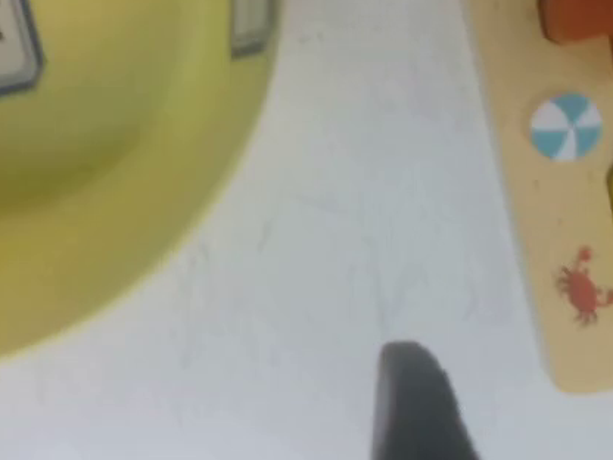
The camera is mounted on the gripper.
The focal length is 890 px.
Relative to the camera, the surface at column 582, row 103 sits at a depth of 17.6 centimeters.
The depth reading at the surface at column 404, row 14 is 17.5 centimeters.
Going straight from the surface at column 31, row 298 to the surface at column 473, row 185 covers 9.0 centimeters.
